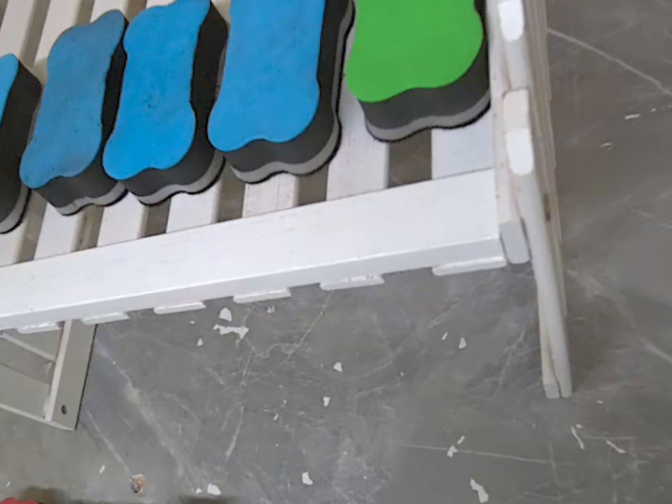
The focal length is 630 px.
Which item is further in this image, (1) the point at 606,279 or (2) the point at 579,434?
(1) the point at 606,279

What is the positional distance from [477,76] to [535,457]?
0.536ft

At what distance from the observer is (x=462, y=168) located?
187mm

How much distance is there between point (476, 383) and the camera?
0.968 ft

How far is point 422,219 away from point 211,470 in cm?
21.0

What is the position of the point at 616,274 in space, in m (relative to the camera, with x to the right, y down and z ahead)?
(0.128, 0.012, 0.296)

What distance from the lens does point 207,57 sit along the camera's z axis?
23.2 cm

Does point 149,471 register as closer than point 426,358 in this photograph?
No

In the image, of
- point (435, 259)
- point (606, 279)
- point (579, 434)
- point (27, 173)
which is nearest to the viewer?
point (435, 259)

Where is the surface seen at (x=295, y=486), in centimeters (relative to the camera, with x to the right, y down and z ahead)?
(-2.0, 11.1, 30.3)

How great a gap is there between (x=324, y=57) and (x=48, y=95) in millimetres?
118

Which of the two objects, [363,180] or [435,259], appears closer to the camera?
[435,259]

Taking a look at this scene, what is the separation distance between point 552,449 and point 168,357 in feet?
0.719

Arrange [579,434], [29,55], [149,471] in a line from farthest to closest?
[149,471] > [29,55] > [579,434]

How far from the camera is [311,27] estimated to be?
212 millimetres

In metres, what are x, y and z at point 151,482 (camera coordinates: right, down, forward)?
(-0.103, 0.121, 0.335)

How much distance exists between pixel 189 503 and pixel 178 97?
0.662 ft

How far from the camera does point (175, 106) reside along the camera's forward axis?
220 mm

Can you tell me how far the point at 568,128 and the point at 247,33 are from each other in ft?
0.618

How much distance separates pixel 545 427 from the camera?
0.275 metres

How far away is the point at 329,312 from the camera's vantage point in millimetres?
341

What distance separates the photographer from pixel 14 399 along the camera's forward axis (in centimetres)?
33.6

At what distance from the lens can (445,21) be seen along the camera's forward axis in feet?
0.621
